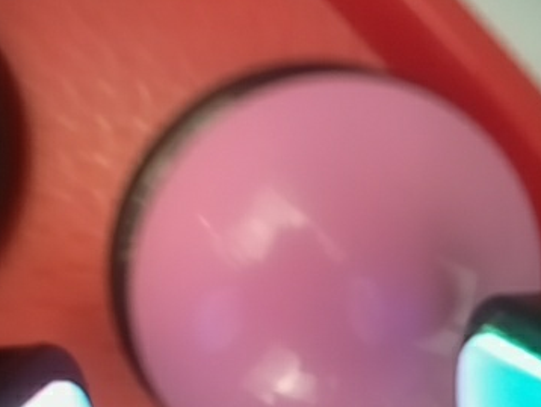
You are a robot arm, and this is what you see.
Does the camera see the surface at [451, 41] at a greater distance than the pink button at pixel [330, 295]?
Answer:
Yes.
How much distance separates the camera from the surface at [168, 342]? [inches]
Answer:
Around 3.1 inches.
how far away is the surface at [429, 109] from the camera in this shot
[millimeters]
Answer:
Around 84 millimeters.
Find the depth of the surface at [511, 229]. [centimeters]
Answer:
Around 8.4 centimeters.
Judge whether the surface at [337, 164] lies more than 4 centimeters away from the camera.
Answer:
Yes.
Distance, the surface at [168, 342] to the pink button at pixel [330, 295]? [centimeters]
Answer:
Around 2.7 centimeters.
